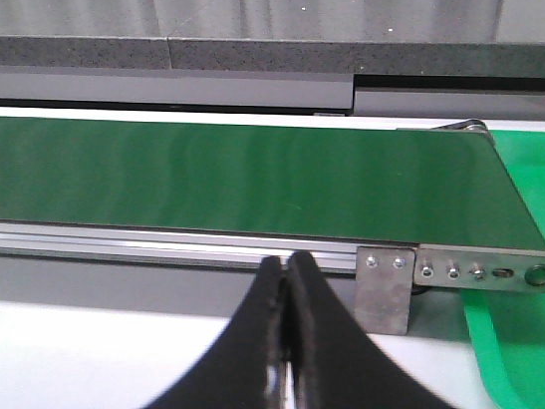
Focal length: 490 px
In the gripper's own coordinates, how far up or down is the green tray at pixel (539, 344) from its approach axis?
down 14.4 centimeters
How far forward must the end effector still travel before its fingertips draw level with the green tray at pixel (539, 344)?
14.9 centimeters
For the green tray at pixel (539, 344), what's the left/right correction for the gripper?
right 15.4 centimeters
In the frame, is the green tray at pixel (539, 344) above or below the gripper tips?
below
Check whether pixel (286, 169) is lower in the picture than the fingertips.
no
